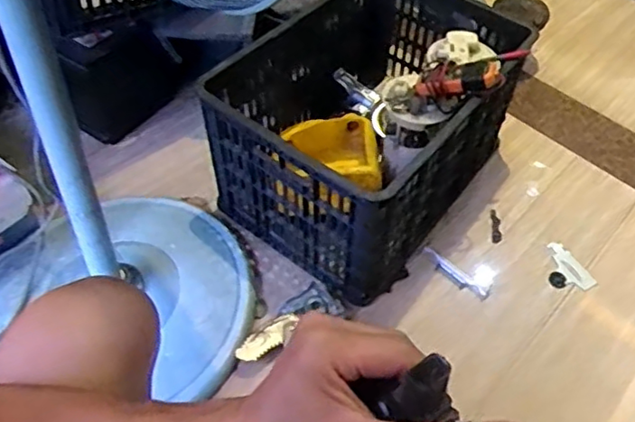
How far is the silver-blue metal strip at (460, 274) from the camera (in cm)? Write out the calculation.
Endpoints: (423, 251), (488, 296)
Real size ≈ 12.9 cm
Size in the image = sqrt((488 - 423)^2 + (296 - 251)^2) = 79 px
Focal length ≈ 610 px
Depth = focal length * real size / size in the image = 610 * 12.9 / 79 = 99.6 cm
